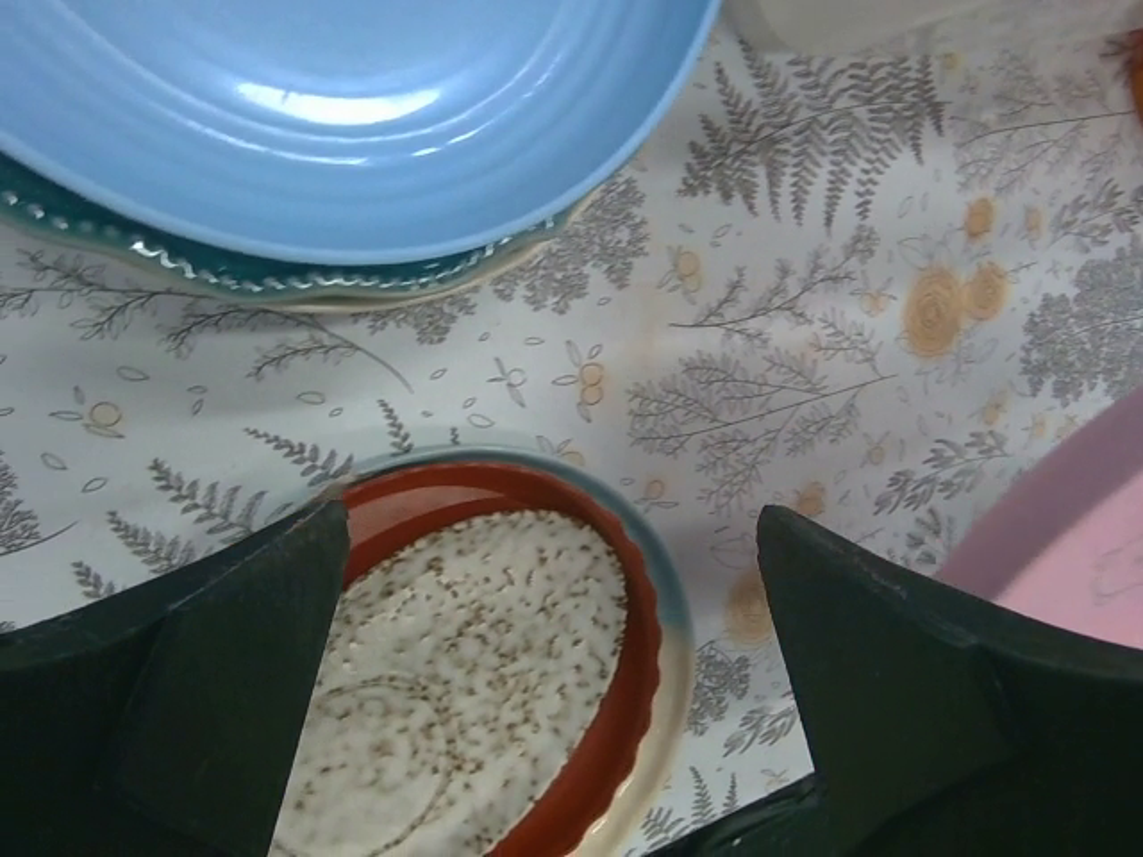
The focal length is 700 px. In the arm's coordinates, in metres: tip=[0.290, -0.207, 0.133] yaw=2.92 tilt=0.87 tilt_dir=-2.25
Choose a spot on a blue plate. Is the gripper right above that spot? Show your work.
Blue plate: at (327, 133)
Spot straight below the gripper: (425, 459)
Offset right in the picture ≈ -0.035 m
Offset up in the picture ≈ 0.086 m
Picture right, in the arm's axes = (cos(yaw), sin(yaw)) = (cos(2.92), sin(2.92)) = (-0.976, 0.220)
Picture up, in the arm's axes = (-sin(yaw), cos(yaw)) = (-0.220, -0.976)
Move = offset right × picture right + offset up × picture up = -0.035 × (-0.976, 0.220) + 0.086 × (-0.220, -0.976) = (0.015, -0.092) m
Goal = tip + move = (0.290, -0.207) + (0.015, -0.092) = (0.305, -0.299) m
Length of the move = √(0.015² + (-0.092)²) = 0.093 m
Lined up (within 0.02 m)? 0.093 ≥ 0.02, so no
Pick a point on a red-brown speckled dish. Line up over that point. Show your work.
Red-brown speckled dish: at (399, 507)
Spot straight below the gripper: (425, 459)
Offset right in the picture ≈ -0.009 m
Offset up in the picture ≈ -0.015 m
Picture right, in the arm's axes = (cos(yaw), sin(yaw)) = (cos(2.92), sin(2.92)) = (-0.976, 0.220)
Picture up, in the arm's axes = (-sin(yaw), cos(yaw)) = (-0.220, -0.976)
Move = offset right × picture right + offset up × picture up = -0.009 × (-0.976, 0.220) + (-0.015) × (-0.220, -0.976) = (0.012, 0.013) m
Goal = tip + move = (0.290, -0.207) + (0.012, 0.013) = (0.302, -0.194) m
Length of the move = √(0.012² + 0.013²) = 0.018 m
Already lined up (within 0.02 m)? 0.018 < 0.02, so yes
